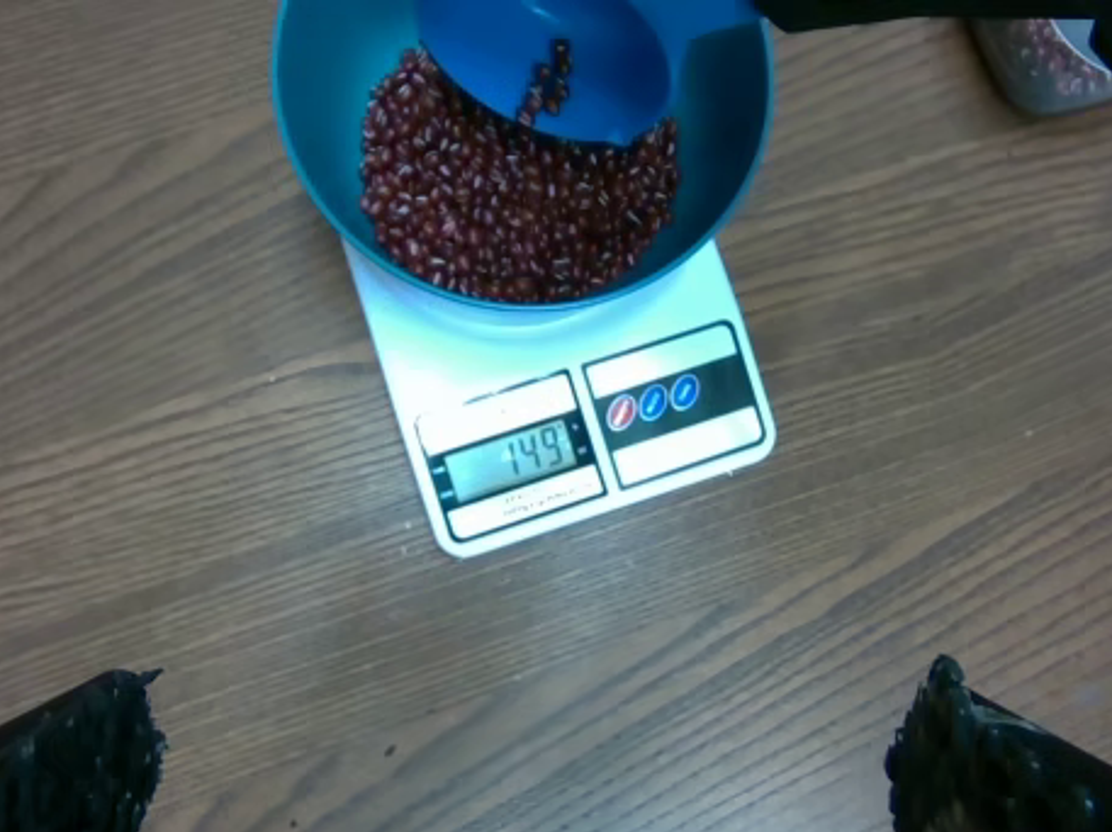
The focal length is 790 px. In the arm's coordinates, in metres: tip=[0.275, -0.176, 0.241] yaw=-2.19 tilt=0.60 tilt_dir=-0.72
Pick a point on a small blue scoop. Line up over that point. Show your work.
Small blue scoop: pixel (487, 37)
Spot straight below the gripper: (498, 600)
Error right in the image ≈ -0.009 m
Error up in the image ≈ 0.200 m
Image right, in the arm's axes = (cos(yaw), sin(yaw)) = (cos(-2.19), sin(-2.19)) = (-0.580, -0.814)
Image up, in the arm's axes = (-sin(yaw), cos(yaw)) = (0.814, -0.580)
Move = error right × image right + error up × image up = -0.009 × (-0.580, -0.814) + 0.200 × (0.814, -0.580) = (0.168, -0.109) m
New position = tip + move = (0.275, -0.176) + (0.168, -0.109) = (0.443, -0.285) m
Distance to move = √(0.168² + (-0.109)²) = 0.200 m
Already lined up (within 0.02 m)? 0.200 ≥ 0.02, so no
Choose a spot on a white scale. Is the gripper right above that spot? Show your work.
White scale: pixel (580, 409)
Spot straight below the gripper: (498, 600)
Error right in the image ≈ 0.034 m
Error up in the image ≈ 0.080 m
Image right, in the arm's axes = (cos(yaw), sin(yaw)) = (cos(-2.19), sin(-2.19)) = (-0.580, -0.814)
Image up, in the arm's axes = (-sin(yaw), cos(yaw)) = (0.814, -0.580)
Move = error right × image right + error up × image up = 0.034 × (-0.580, -0.814) + 0.080 × (0.814, -0.580) = (0.045, -0.074) m
New position = tip + move = (0.275, -0.176) + (0.045, -0.074) = (0.320, -0.250) m
Distance to move = √(0.045² + (-0.074)²) = 0.087 m
Lined up (within 0.02 m)? 0.087 ≥ 0.02, so no
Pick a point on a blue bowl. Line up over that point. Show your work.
Blue bowl: pixel (341, 37)
Spot straight below the gripper: (498, 600)
Error right in the image ≈ -0.063 m
Error up in the image ≈ 0.208 m
Image right, in the arm's axes = (cos(yaw), sin(yaw)) = (cos(-2.19), sin(-2.19)) = (-0.580, -0.814)
Image up, in the arm's axes = (-sin(yaw), cos(yaw)) = (0.814, -0.580)
Move = error right × image right + error up × image up = -0.063 × (-0.580, -0.814) + 0.208 × (0.814, -0.580) = (0.206, -0.069) m
New position = tip + move = (0.275, -0.176) + (0.206, -0.069) = (0.481, -0.245) m
Distance to move = √(0.206² + (-0.069)²) = 0.217 m
Already lined up (within 0.02 m)? 0.217 ≥ 0.02, so no
